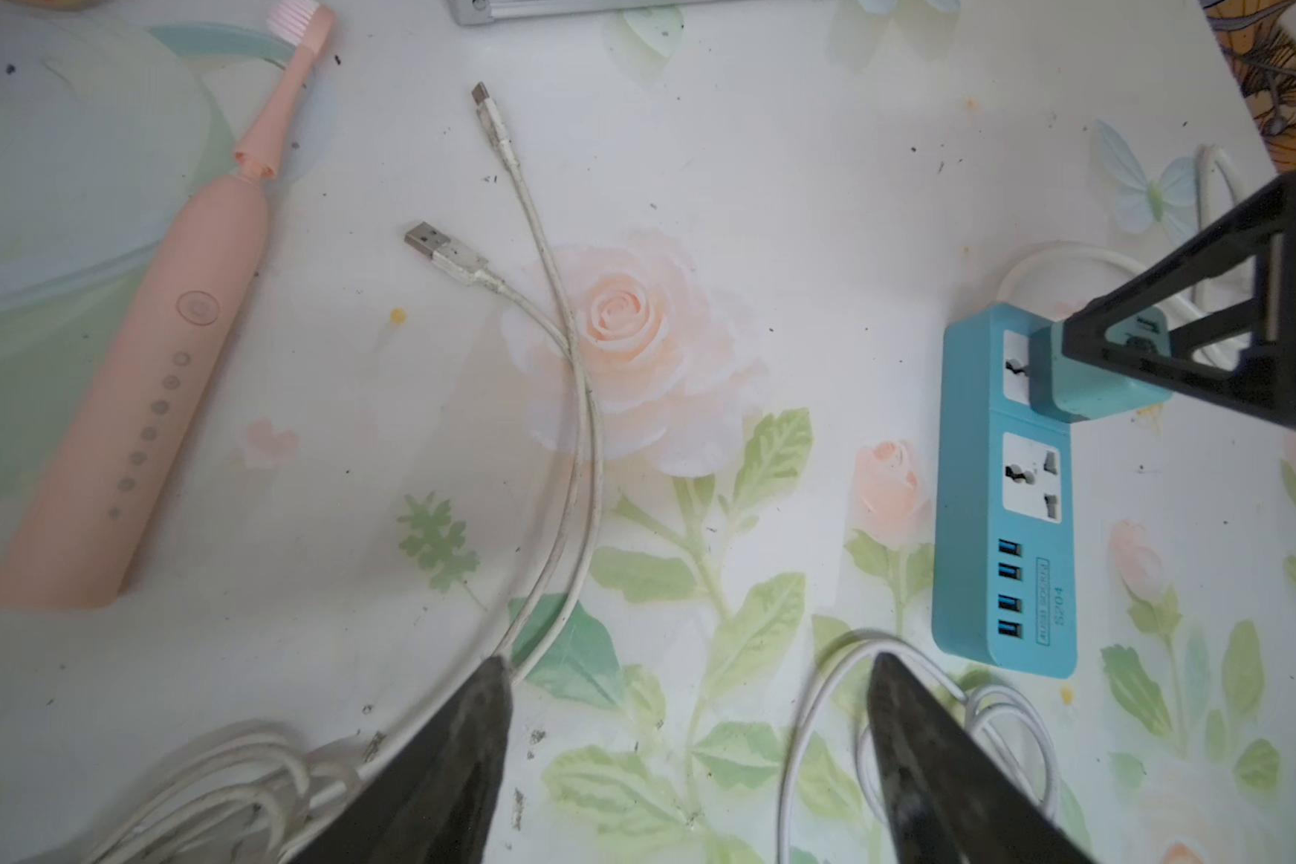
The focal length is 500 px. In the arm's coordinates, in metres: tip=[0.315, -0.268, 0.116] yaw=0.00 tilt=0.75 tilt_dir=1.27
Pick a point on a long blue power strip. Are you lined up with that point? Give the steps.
Long blue power strip: at (993, 590)
Spot straight below the gripper: (622, 607)
Offset right in the image ≈ 0.155 m
Offset up in the image ≈ 0.004 m
Image right, in the arm's axes = (cos(yaw), sin(yaw)) = (cos(0.00), sin(0.00)) = (1.000, 0.000)
Image up, in the arm's axes = (-sin(yaw), cos(yaw)) = (0.000, 1.000)
Move = offset right · image right + offset up · image up = 0.155 · (1.000, 0.000) + 0.004 · (0.000, 1.000) = (0.155, 0.004) m
Goal = tip + move = (0.315, -0.268) + (0.155, 0.004) = (0.470, -0.264) m
Distance to move = √(0.155² + 0.004²) = 0.155 m
Lined up (within 0.02 m)? 0.155 ≥ 0.02, so no
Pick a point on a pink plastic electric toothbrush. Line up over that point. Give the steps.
Pink plastic electric toothbrush: at (152, 373)
Spot straight below the gripper: (622, 607)
Offset right in the image ≈ -0.154 m
Offset up in the image ≈ 0.074 m
Image right, in the arm's axes = (cos(yaw), sin(yaw)) = (cos(0.00), sin(0.00)) = (1.000, 0.000)
Image up, in the arm's axes = (-sin(yaw), cos(yaw)) = (0.000, 1.000)
Move = offset right · image right + offset up · image up = -0.154 · (1.000, 0.000) + 0.074 · (0.000, 1.000) = (-0.154, 0.074) m
Goal = tip + move = (0.315, -0.268) + (-0.154, 0.074) = (0.161, -0.194) m
Distance to move = √((-0.154)² + 0.074²) = 0.171 m
Lined up before moving (within 0.02 m)? 0.171 ≥ 0.02, so no
